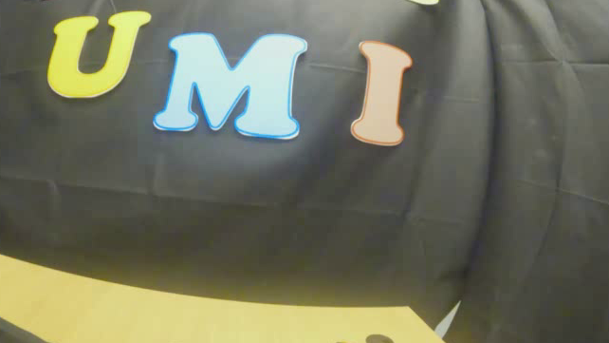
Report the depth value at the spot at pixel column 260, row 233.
699mm.

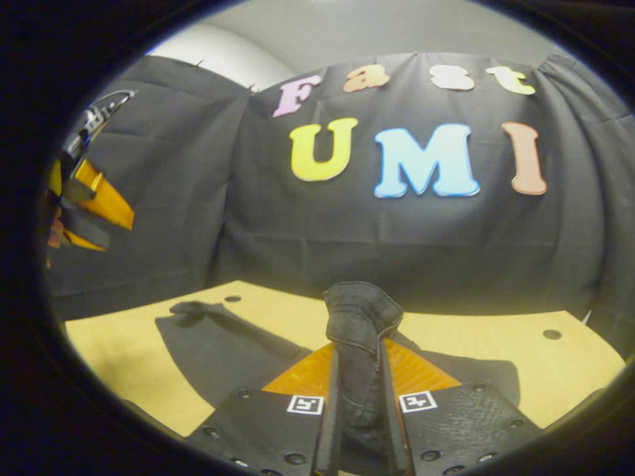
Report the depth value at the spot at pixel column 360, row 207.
707mm.

